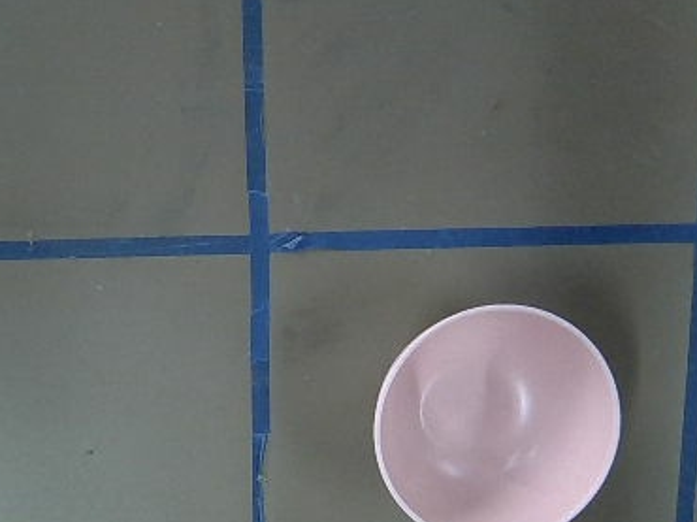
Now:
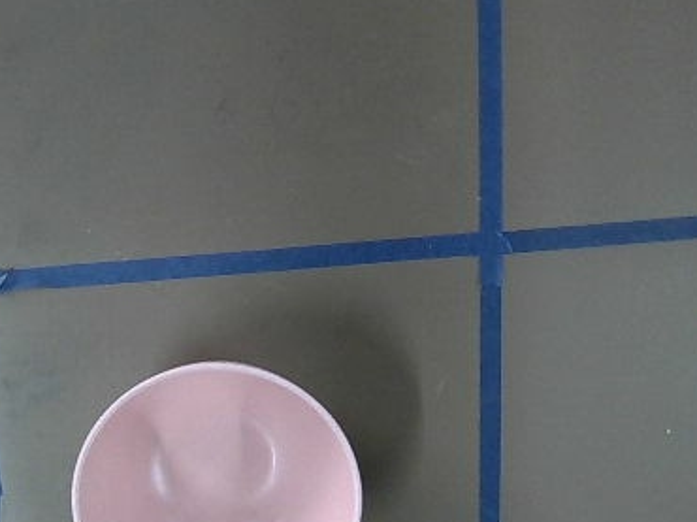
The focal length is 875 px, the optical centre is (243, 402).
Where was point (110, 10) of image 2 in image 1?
[415, 23]
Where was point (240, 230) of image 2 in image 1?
[501, 210]
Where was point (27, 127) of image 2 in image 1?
[335, 113]
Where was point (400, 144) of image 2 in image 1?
[638, 146]
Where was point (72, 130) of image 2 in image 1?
[372, 118]
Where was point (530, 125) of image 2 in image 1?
out of view
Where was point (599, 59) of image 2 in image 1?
out of view
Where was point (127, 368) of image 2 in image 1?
[392, 324]
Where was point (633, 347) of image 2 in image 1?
out of view
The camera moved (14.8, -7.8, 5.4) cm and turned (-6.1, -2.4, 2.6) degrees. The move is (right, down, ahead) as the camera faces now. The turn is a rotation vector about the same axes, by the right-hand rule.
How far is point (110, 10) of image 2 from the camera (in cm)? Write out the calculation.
Match in image 1: (415, 23)
Lens distortion: small
Without the rotation = (415, 23) rotated by (6.1, 2.4, -2.6) degrees = (443, -107)
Parallax in x = 443 − 110 = 333 px
Pixels from centre = 443 − 243 = 200 px
Depth = (focal length × move right − pixels from centre × move ahead) ÷ parallax = (875 × 14.8 − 200 × 5.4) ÷ 333 = (12950 − 1080) ÷ 333 = 11870 ÷ 333 = 35.6 cm
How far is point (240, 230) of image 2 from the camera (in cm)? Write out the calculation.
Match in image 1: (501, 210)
Lens distortion: small
Without the rotation = (501, 210) rotated by (6.1, 2.4, -2.6) degrees = (538, 93)
Parallax in x = 538 − 240 = 298 px
Pixels from centre = 538 − 243 = 295 px
Depth = (focal length × move right − pixels from centre × move ahead) ÷ parallax = (875 × 14.8 − 295 × 5.4) ÷ 298 = (12950 − 1593) ÷ 298 = 11357 ÷ 298 = 38.1 cm
